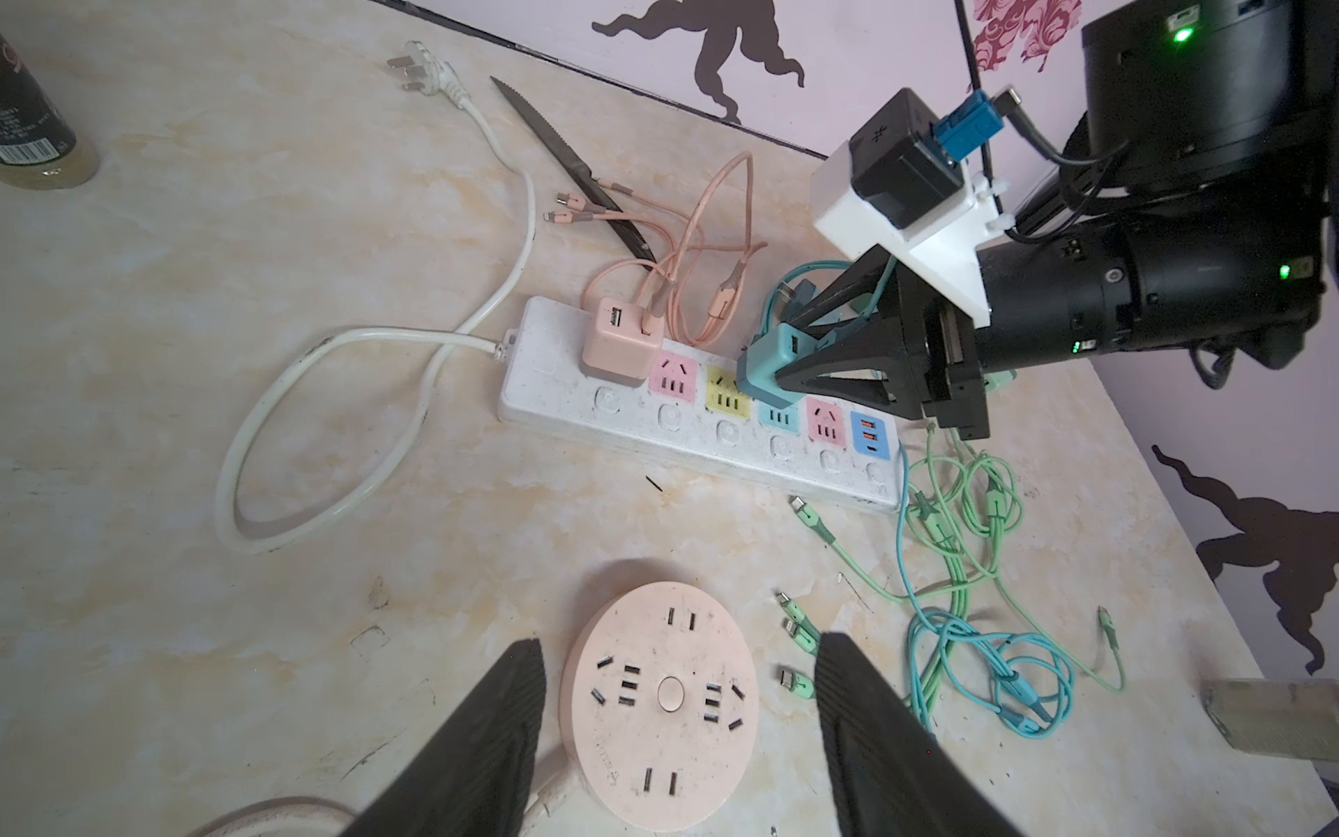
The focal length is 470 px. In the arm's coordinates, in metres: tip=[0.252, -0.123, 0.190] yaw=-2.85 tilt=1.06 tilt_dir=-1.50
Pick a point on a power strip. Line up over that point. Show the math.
Power strip: at (816, 448)
Spot straight below the gripper: (543, 689)
Offset right in the picture ≈ 0.169 m
Offset up in the picture ≈ 0.143 m
Picture right, in the arm's axes = (cos(yaw), sin(yaw)) = (cos(-2.85), sin(-2.85)) = (-0.958, -0.287)
Picture up, in the arm's axes = (-sin(yaw), cos(yaw)) = (0.287, -0.958)
Move = offset right · picture right + offset up · picture up = 0.169 · (-0.958, -0.287) + 0.143 · (0.287, -0.958) = (-0.121, -0.185) m
New position = tip + move = (0.252, -0.123) + (-0.121, -0.185) = (0.131, -0.308) m
Length of the move = √((-0.121)² + (-0.185)²) = 0.221 m
Lined up to begin with (within 0.02 m)? 0.221 ≥ 0.02, so no
